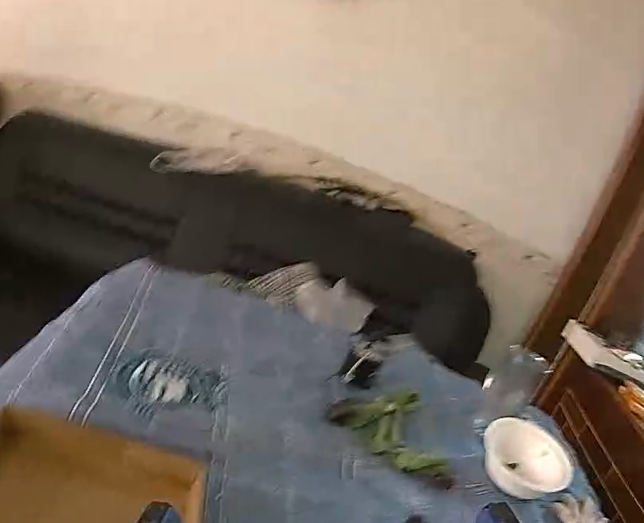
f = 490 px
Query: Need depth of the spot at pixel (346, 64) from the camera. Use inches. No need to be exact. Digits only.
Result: 65
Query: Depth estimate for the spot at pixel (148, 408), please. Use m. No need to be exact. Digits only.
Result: 0.51
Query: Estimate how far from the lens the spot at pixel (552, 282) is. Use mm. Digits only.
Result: 1831
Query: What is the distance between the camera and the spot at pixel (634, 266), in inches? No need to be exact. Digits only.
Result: 51
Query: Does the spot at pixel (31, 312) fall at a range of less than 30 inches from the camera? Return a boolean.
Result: False
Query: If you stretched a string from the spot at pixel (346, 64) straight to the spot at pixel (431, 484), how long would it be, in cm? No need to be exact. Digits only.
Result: 147
